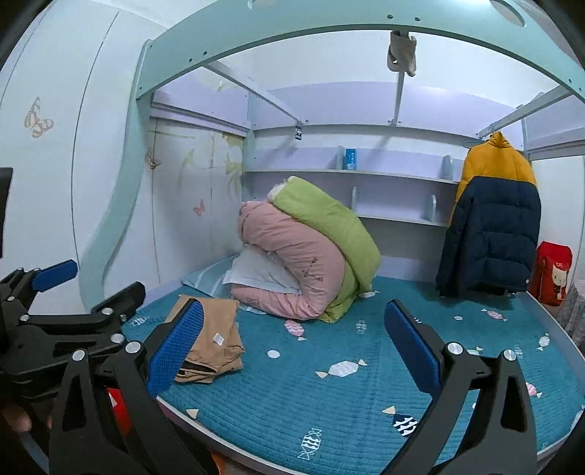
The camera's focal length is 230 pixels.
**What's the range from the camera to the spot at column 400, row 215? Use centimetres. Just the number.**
117.1

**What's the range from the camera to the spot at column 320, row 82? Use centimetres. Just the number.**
120.3

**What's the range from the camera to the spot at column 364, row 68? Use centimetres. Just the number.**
107.2

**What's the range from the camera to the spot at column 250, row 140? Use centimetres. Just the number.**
144.9

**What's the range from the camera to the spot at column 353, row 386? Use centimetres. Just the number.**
51.0

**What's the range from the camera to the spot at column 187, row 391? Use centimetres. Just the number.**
44.8

